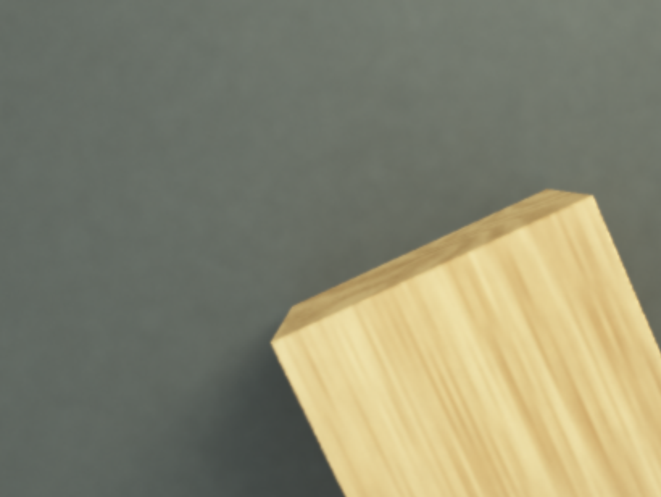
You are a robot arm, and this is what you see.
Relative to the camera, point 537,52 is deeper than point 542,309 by 35 mm.
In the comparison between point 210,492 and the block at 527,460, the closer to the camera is the block at 527,460.
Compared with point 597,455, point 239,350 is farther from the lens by 42 mm.
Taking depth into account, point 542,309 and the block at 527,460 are 25 mm apart.
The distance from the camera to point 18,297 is 190 mm.
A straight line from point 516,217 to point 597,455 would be 43 mm long.
